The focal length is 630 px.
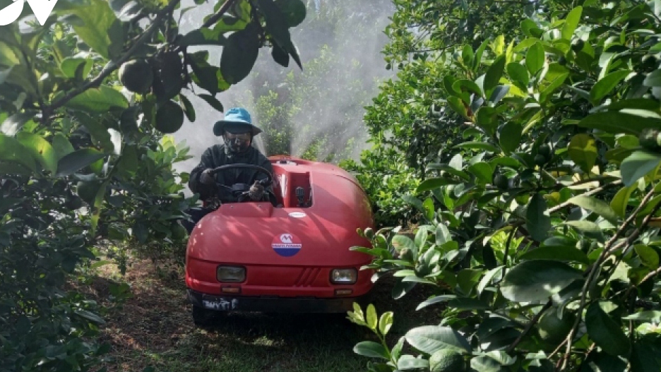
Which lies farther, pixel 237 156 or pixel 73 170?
pixel 237 156

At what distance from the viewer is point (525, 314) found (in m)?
1.26

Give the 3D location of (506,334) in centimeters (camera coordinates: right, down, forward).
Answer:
(27, 23, 98)

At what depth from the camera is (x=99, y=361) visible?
5.89 feet

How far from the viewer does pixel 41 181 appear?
1.72 meters

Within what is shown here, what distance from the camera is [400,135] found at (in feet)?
14.2

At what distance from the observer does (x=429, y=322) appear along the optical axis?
421 cm

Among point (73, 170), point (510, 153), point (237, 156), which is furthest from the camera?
point (237, 156)

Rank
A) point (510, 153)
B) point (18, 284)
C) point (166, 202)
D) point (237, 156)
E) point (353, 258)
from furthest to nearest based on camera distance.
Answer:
point (237, 156), point (353, 258), point (166, 202), point (18, 284), point (510, 153)

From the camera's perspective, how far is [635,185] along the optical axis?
979 mm

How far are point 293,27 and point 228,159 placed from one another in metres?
3.91

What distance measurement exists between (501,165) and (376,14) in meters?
6.56

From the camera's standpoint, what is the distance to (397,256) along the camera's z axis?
4.71 feet

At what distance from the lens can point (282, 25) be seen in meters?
0.94

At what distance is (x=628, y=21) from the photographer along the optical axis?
1.50 metres

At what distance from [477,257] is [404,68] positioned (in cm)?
351

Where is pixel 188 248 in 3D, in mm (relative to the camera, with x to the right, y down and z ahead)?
(-899, 392, 3973)

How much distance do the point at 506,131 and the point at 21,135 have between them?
719 mm

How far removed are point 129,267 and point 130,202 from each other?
353 centimetres

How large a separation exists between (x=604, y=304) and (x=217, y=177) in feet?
13.1

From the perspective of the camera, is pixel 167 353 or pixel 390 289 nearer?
pixel 167 353

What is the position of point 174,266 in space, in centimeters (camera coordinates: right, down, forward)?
(-139, 71, 558)

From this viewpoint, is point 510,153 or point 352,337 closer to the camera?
point 510,153
